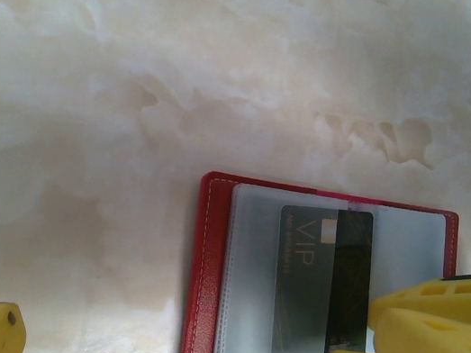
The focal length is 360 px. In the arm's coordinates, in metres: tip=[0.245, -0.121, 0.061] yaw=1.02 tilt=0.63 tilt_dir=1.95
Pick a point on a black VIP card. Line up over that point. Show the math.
Black VIP card: pixel (323, 267)
Spot straight below the gripper: (147, 285)
Offset right in the image ≈ 0.081 m
Offset up in the image ≈ 0.003 m
Image right, in the arm's axes = (cos(yaw), sin(yaw)) = (cos(1.02), sin(1.02)) = (0.523, 0.852)
Image up, in the arm's axes = (-sin(yaw), cos(yaw)) = (-0.852, 0.523)
Move = offset right × image right + offset up × image up = 0.081 × (0.523, 0.852) + 0.003 × (-0.852, 0.523) = (0.040, 0.071) m
Goal = tip + move = (0.245, -0.121) + (0.040, 0.071) = (0.285, -0.050) m
Length of the move = √(0.040² + 0.071²) = 0.081 m
Lined up to begin with (within 0.02 m)? 0.081 ≥ 0.02, so no
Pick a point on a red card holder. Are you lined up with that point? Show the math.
Red card holder: pixel (213, 213)
Spot straight below the gripper: (147, 285)
Offset right in the image ≈ 0.028 m
Offset up in the image ≈ 0.028 m
Image right, in the arm's axes = (cos(yaw), sin(yaw)) = (cos(1.02), sin(1.02)) = (0.523, 0.852)
Image up, in the arm's axes = (-sin(yaw), cos(yaw)) = (-0.852, 0.523)
Move = offset right × image right + offset up × image up = 0.028 × (0.523, 0.852) + 0.028 × (-0.852, 0.523) = (-0.009, 0.038) m
Goal = tip + move = (0.245, -0.121) + (-0.009, 0.038) = (0.236, -0.083) m
Length of the move = √((-0.009)² + 0.038²) = 0.039 m
Lined up (within 0.02 m)? 0.039 ≥ 0.02, so no
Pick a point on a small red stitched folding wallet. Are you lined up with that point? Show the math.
Small red stitched folding wallet: pixel (263, 231)
Spot straight below the gripper: (147, 285)
Offset right in the image ≈ 0.050 m
Offset up in the image ≈ 0.020 m
Image right, in the arm's axes = (cos(yaw), sin(yaw)) = (cos(1.02), sin(1.02)) = (0.523, 0.852)
Image up, in the arm's axes = (-sin(yaw), cos(yaw)) = (-0.852, 0.523)
Move = offset right × image right + offset up × image up = 0.050 × (0.523, 0.852) + 0.020 × (-0.852, 0.523) = (0.009, 0.053) m
Goal = tip + move = (0.245, -0.121) + (0.009, 0.053) = (0.254, -0.068) m
Length of the move = √(0.009² + 0.053²) = 0.054 m
Lined up (within 0.02 m)? 0.054 ≥ 0.02, so no
